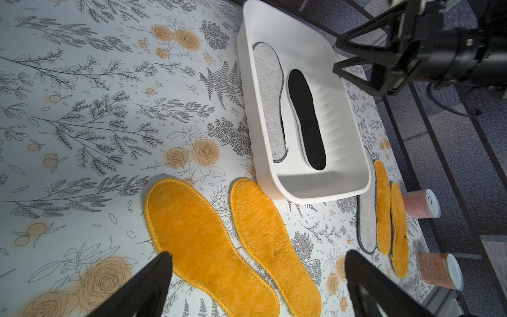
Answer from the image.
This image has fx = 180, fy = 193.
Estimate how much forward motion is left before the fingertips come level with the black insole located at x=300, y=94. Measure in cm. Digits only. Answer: 36.4
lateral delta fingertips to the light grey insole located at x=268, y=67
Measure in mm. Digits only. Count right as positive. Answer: 26
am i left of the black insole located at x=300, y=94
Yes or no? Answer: yes
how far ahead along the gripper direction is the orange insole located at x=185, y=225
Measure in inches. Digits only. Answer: 3.9
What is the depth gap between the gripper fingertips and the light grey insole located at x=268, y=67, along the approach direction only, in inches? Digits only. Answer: 13.6
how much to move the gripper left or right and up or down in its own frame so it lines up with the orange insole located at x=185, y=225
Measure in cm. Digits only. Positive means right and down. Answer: (-8.7, 8.2)
